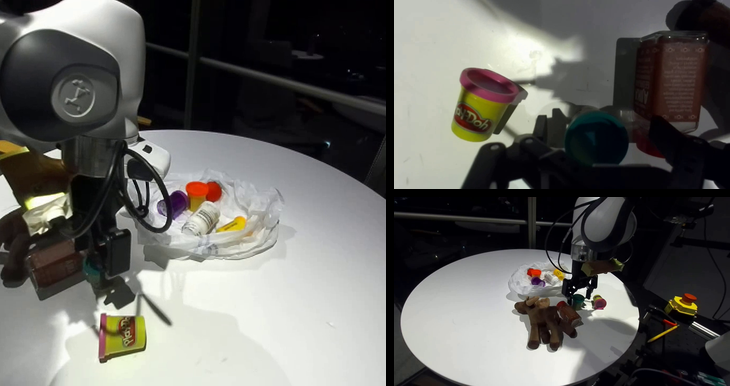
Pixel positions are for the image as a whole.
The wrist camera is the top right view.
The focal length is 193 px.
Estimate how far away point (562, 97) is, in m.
0.202
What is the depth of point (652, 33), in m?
0.189
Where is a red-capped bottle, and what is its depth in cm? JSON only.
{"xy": [672, 84], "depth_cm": 15.4}
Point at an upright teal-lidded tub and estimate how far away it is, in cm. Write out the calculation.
Pixel: (596, 136)
Edges: (564, 139), (628, 135)
Size in pixels = √((628 − 564)² + (139 − 135)²) = 64 px
True size ≈ 5.1 cm
Distance from the camera = focal length × true size / size in pixels = 193 × 5.1 / 64 = 15.4 cm
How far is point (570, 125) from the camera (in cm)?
15.6
